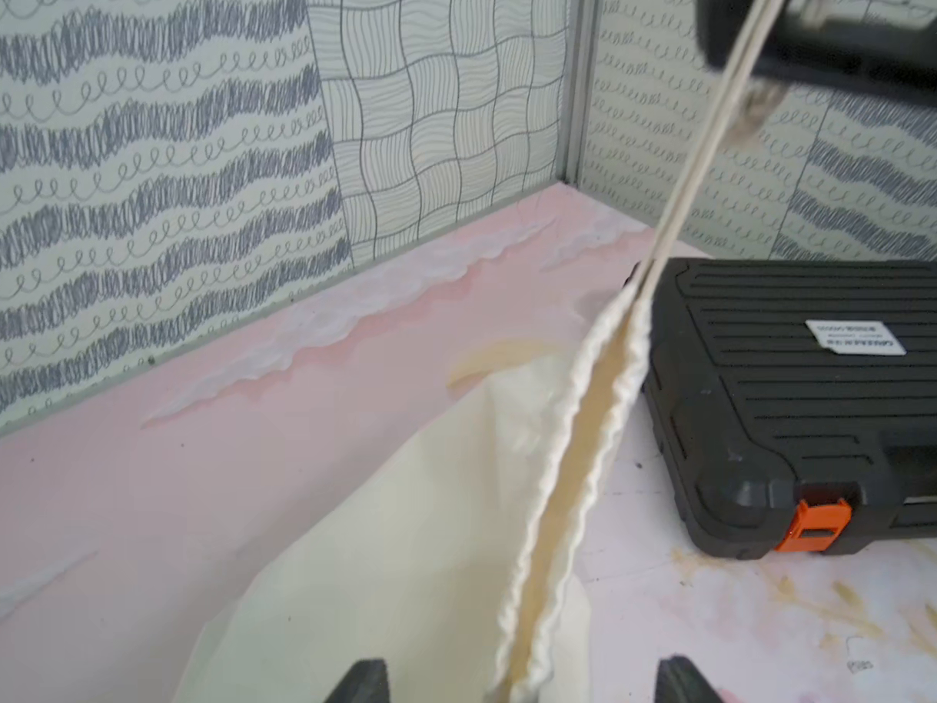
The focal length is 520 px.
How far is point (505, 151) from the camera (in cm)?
73.2
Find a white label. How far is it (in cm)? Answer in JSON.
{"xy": [851, 337], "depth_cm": 43.9}
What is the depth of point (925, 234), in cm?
56.5
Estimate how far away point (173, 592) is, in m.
0.345
